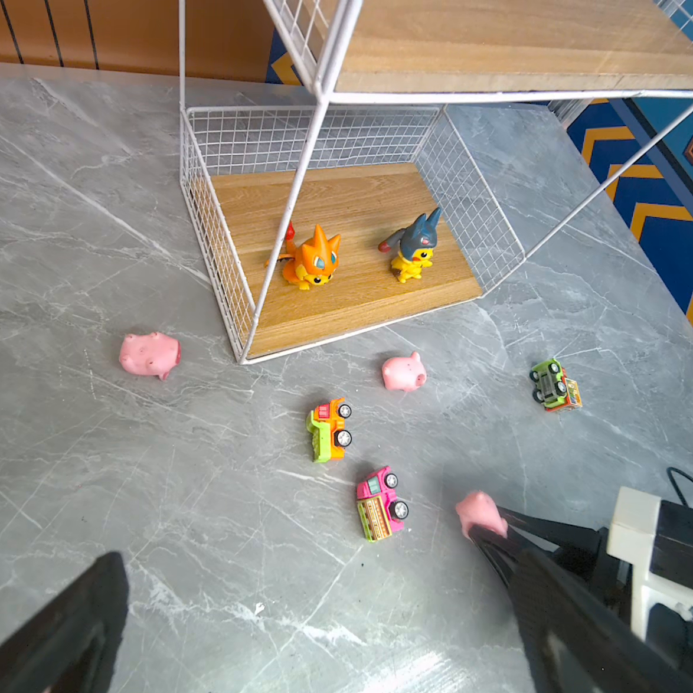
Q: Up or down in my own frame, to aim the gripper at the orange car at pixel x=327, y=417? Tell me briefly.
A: It's down in the gripper's frame.
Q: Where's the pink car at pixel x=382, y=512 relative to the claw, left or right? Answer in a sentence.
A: Relative to the end effector, the pink car at pixel x=382, y=512 falls on the right.
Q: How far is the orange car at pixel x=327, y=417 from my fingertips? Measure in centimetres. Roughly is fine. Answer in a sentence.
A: Measured from the fingertips, the orange car at pixel x=327, y=417 is 24 centimeters away.
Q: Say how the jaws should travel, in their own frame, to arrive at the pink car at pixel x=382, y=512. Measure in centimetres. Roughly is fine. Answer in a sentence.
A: Shift 5 centimeters to the right, 16 centimeters down and 16 centimeters forward.
